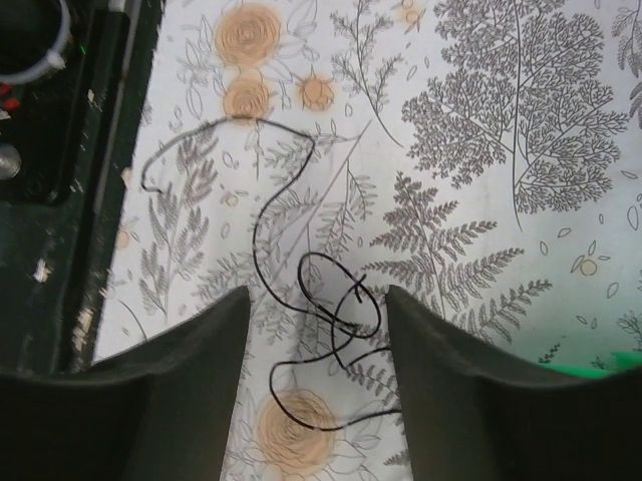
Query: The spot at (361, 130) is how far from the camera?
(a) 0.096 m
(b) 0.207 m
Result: b
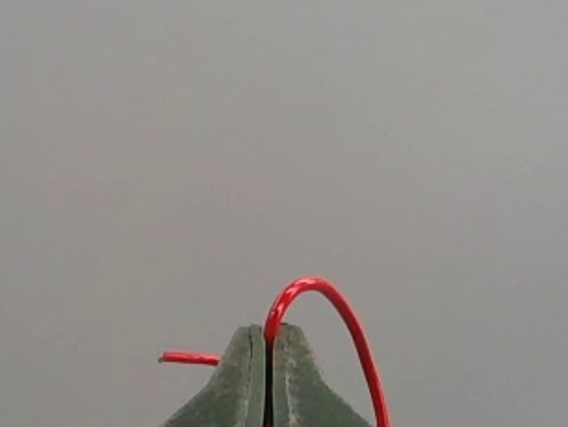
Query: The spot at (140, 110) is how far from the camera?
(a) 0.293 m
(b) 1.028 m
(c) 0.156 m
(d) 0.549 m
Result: d
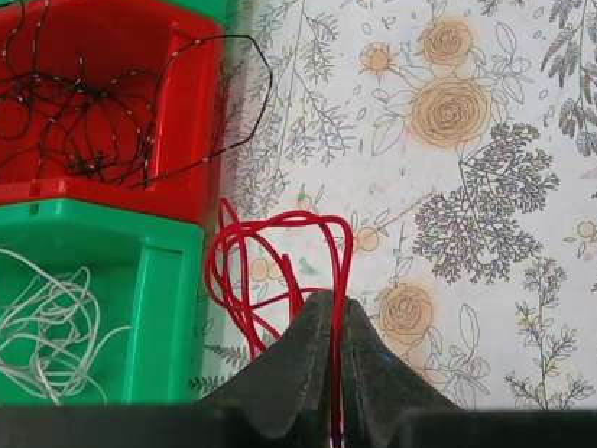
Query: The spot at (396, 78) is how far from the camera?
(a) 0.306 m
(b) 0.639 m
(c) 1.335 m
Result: a
